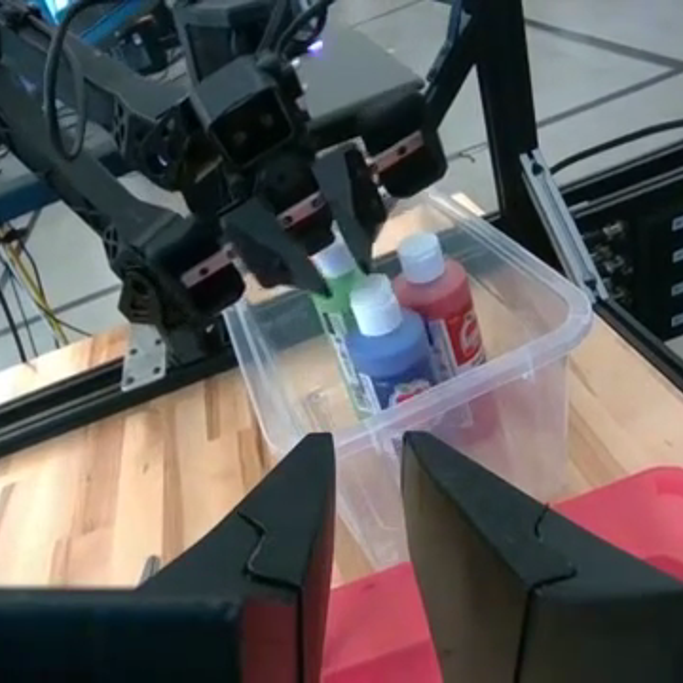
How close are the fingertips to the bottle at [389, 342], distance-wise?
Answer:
10.0 inches.
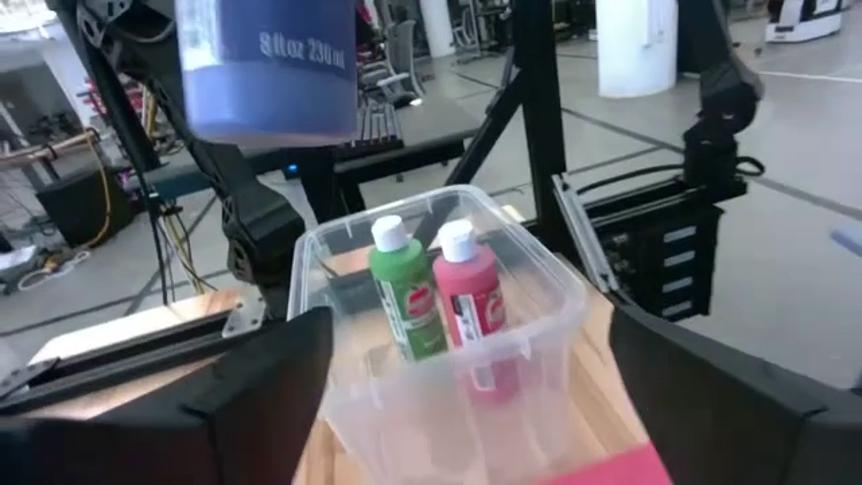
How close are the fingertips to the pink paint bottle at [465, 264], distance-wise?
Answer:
8.6 inches.
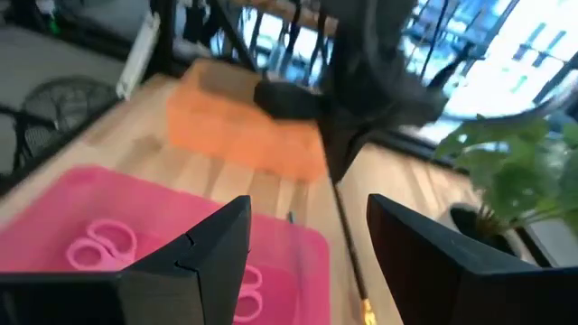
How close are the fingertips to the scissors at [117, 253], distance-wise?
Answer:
10.1 inches.
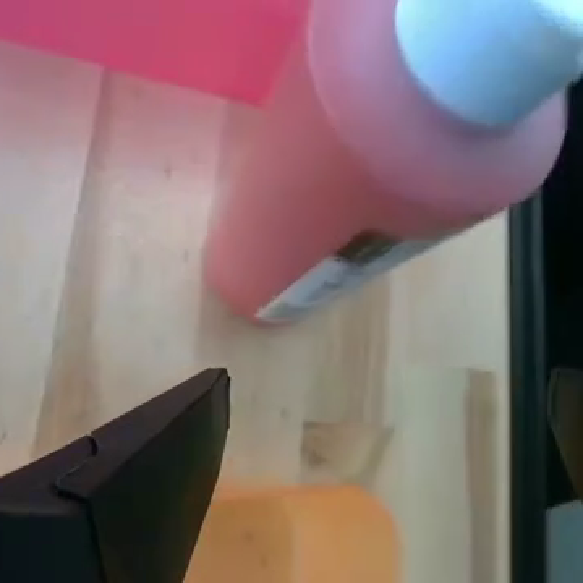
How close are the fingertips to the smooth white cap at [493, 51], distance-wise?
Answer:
2.6 inches.
